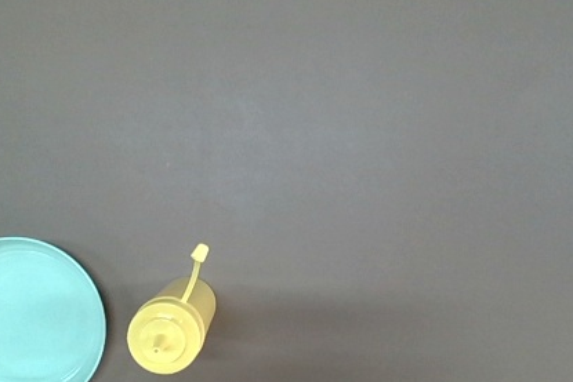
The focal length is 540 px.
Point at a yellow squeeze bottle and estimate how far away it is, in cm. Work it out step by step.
Location: (171, 333)
Opposite edges: (159, 292), (206, 335)
Span in the image = √((206 - 159)² + (335 - 292)²) = 64 px
True span ≈ 5.4 cm
Depth = focal length × true span / span in the image = 540 × 5.4 / 64 = 45.6 cm
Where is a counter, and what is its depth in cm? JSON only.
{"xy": [358, 122], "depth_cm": 58.9}
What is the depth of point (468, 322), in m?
0.604
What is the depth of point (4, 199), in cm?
60.0
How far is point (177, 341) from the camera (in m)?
0.436
